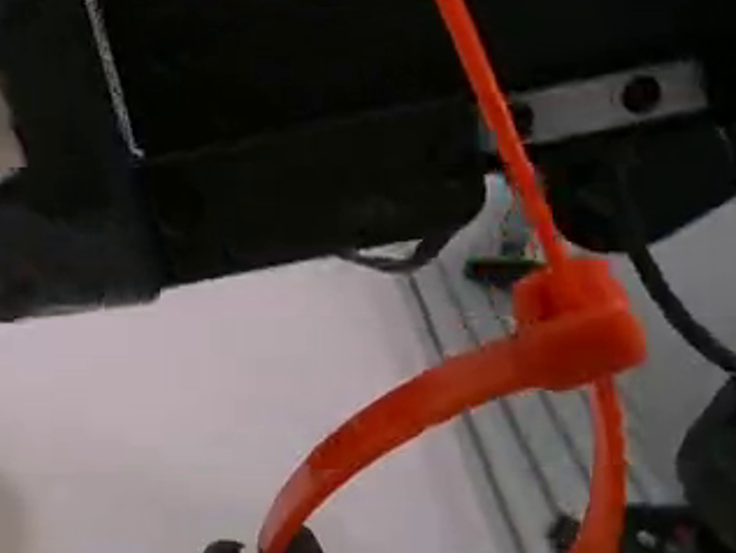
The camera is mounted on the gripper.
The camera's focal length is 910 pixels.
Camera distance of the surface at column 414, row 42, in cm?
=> 14 centimetres
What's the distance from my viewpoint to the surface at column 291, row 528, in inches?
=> 3 inches
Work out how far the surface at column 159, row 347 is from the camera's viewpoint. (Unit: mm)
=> 592 millimetres
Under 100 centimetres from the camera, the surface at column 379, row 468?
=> yes
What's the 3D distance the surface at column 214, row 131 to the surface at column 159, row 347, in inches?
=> 19 inches
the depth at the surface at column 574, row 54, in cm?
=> 14 centimetres
